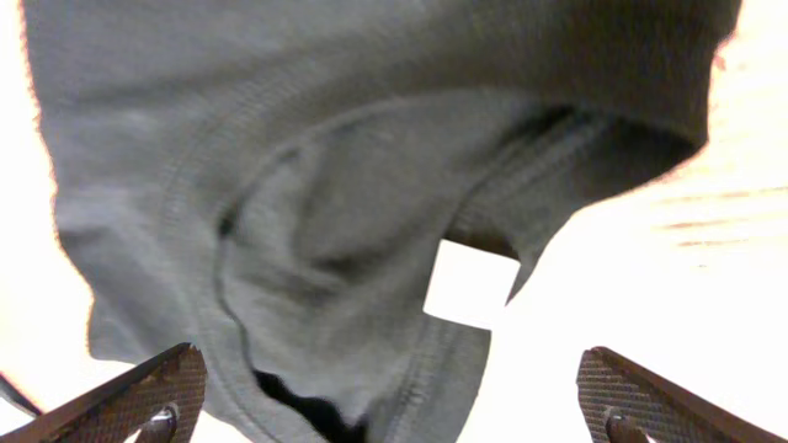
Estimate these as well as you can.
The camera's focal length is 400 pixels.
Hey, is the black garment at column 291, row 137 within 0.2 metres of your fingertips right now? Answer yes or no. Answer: Yes
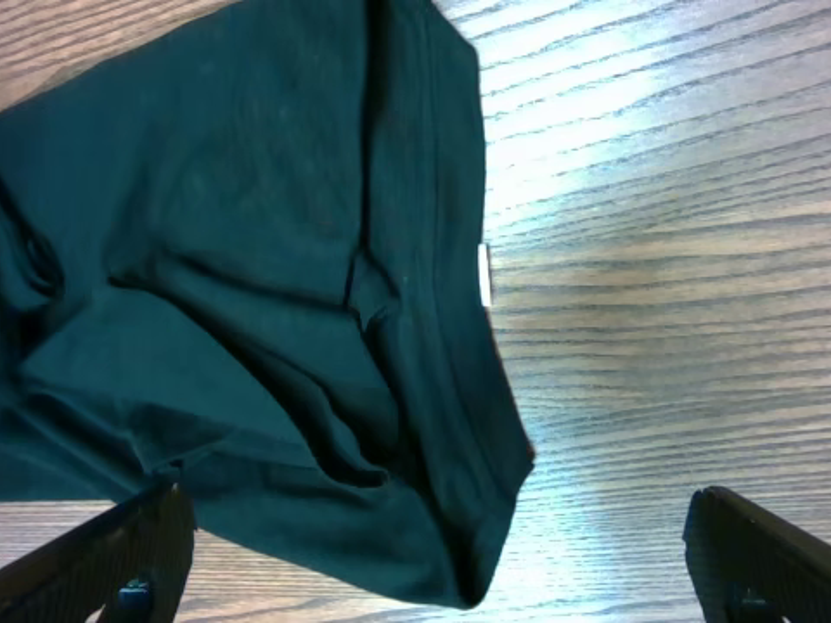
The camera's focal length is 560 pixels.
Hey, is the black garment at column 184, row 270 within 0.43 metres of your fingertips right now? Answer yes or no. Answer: Yes
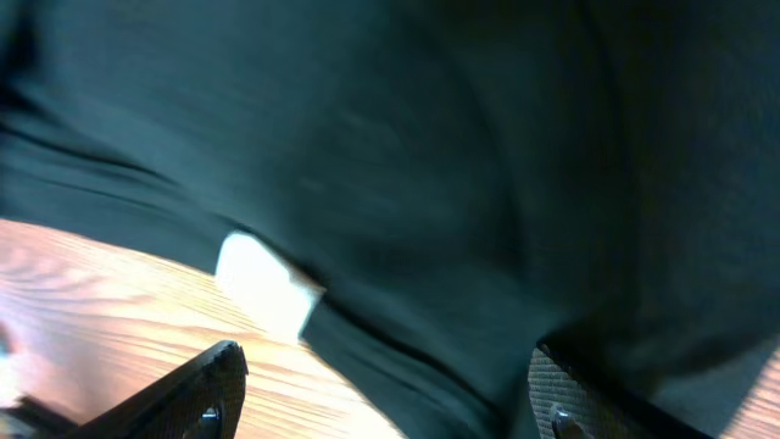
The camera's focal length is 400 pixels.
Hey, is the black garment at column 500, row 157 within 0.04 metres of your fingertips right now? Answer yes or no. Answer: No
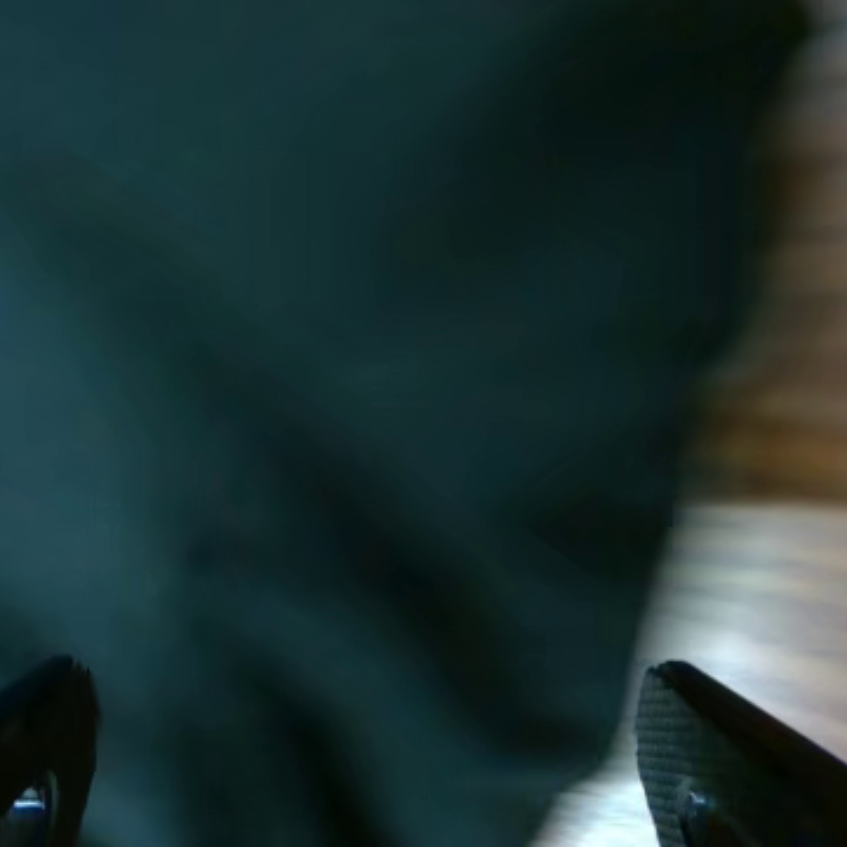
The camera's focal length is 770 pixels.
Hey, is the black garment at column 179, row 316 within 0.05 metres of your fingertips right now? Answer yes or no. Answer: No
